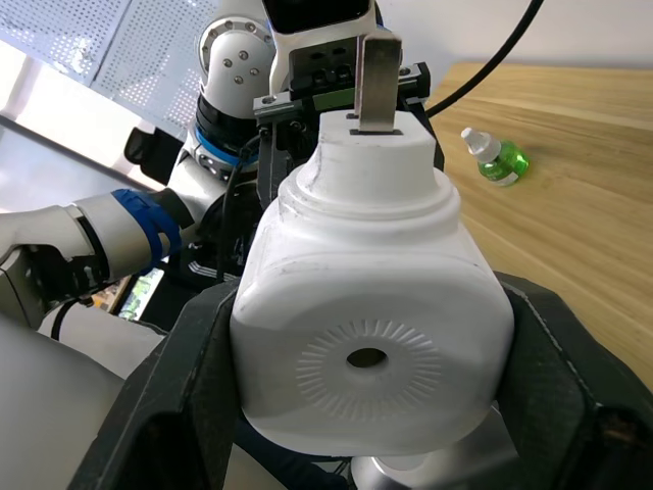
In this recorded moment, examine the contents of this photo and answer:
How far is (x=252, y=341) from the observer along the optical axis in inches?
2.95

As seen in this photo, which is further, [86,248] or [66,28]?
[66,28]

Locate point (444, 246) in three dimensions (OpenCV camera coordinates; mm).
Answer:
(22, 0, 74)

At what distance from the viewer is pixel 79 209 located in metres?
0.28

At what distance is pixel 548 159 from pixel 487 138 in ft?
0.22

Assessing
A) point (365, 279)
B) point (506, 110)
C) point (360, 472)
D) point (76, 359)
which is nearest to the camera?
point (365, 279)

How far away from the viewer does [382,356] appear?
0.270 feet

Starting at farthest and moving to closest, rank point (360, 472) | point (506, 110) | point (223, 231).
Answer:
1. point (506, 110)
2. point (360, 472)
3. point (223, 231)

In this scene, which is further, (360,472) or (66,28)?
(66,28)

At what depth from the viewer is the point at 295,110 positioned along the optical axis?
6.66 inches

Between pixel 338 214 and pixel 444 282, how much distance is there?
2.2 cm

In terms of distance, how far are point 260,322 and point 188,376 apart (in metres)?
0.02

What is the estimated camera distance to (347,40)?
16.1 centimetres

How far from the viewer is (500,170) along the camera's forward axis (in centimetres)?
41.7

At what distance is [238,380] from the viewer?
0.269 ft

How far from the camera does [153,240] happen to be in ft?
0.98

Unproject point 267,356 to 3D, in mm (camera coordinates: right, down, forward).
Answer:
(-12, 21, 77)

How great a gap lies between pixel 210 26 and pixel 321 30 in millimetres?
109

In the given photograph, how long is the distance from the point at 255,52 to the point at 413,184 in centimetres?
20.1

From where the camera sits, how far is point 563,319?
0.07 m

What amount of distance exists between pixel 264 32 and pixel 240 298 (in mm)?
209

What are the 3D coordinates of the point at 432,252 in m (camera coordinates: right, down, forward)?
(0.019, 0.001, 0.072)

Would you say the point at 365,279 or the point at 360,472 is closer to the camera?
the point at 365,279
